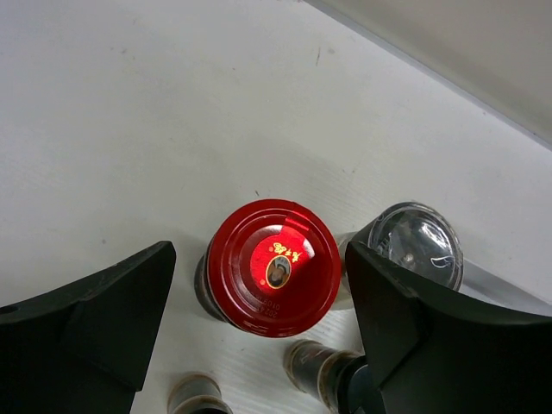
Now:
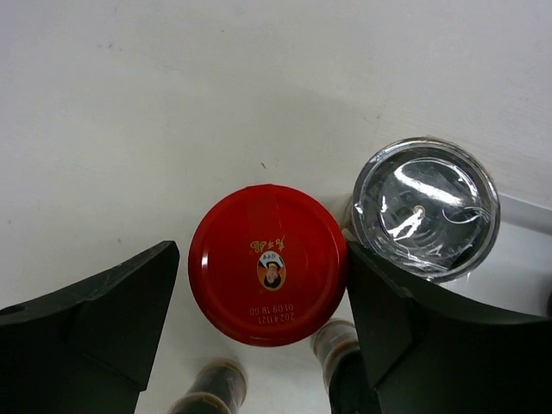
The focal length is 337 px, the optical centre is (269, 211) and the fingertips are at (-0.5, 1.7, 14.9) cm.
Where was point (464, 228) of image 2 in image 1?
[443, 271]
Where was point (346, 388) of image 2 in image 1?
[351, 390]
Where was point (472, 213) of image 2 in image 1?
[448, 260]
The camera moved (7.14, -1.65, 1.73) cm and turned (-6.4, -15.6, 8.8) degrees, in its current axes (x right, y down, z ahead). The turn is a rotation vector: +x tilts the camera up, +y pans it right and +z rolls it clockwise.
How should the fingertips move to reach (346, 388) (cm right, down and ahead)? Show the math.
Match in image 1: (351, 390)
Lens distortion: small
With the camera's turn undone = (351, 390) rotated by (6.4, 15.6, -8.8) degrees = (477, 340)
Shift in x = 477 - 346 = 131 px
Pixels from centre = 477 - 269 = 208 px
Depth = (focal length * move right - pixels from centre * move ahead) / shift = (337 * 7.14 - 208 * 1.73) / 131 = (2406.18 - 359.84) / 131 = 2046.34 / 131 = 15.6 cm
Right of the camera = (x - centre x) * depth / focal length = (346 - 269) * 15.6 / 337 = 3.6 cm
Down from the camera = (y - centre y) * depth / focal length = (388 - 211) * 15.6 / 337 = 8.2 cm
Offset = (right, down, depth) - fingertips = (3.6, 8.2, 15.6) - (-0.5, 1.7, 14.9) = (4.1, 6.5, 0.7) cm
Would closing now pinch that exact spot? no
